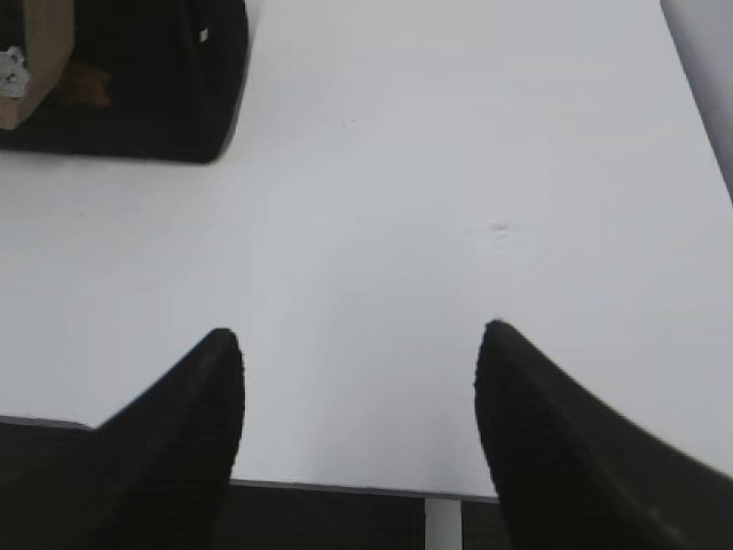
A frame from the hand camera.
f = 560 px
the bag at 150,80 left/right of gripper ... left
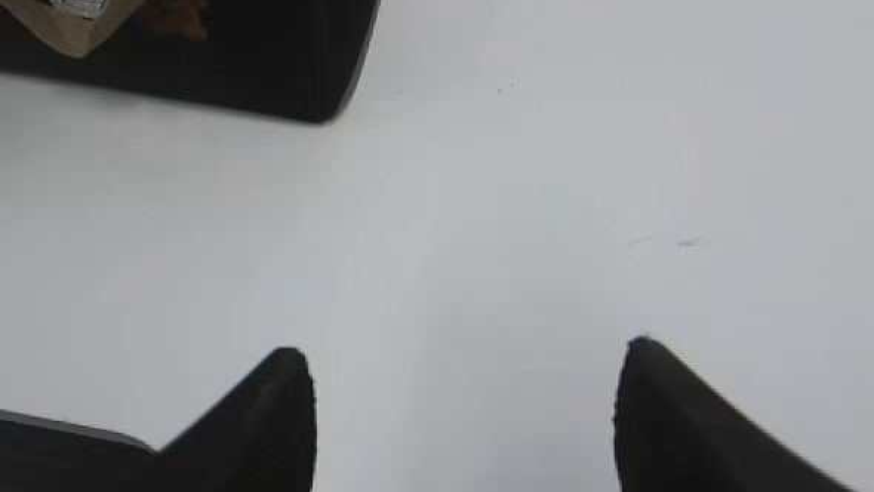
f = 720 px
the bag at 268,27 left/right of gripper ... left
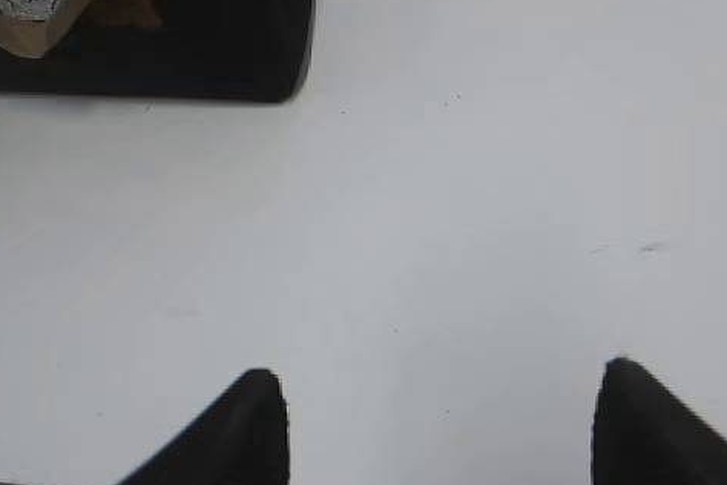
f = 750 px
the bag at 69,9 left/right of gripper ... left
